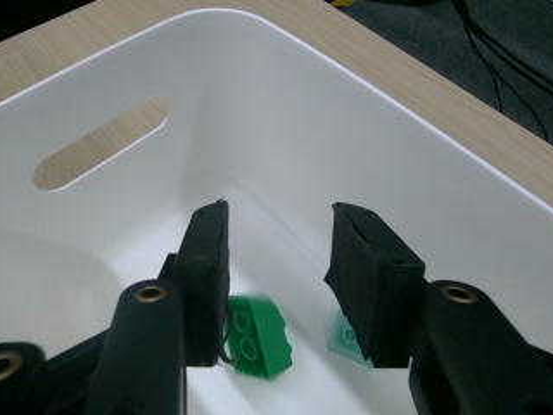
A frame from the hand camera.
> I need to know: is the spot at x=330, y=393 over 10 centimetres from the camera?
1) No 2) Yes
2) Yes
> Okay, the white bin seen at x=420, y=156 versus the spot at x=538, y=61: which one's closer to the camera?
1) the spot at x=538, y=61 2) the white bin seen at x=420, y=156
2) the white bin seen at x=420, y=156
> Depth of the spot at x=251, y=255 from the viewer?
1) 28 centimetres 2) 6 centimetres 3) 13 centimetres
1) 28 centimetres
> Estimate the camera's range to the spot at x=324, y=260.
1) 13 centimetres 2) 3 centimetres 3) 6 centimetres 4) 27 centimetres
4) 27 centimetres
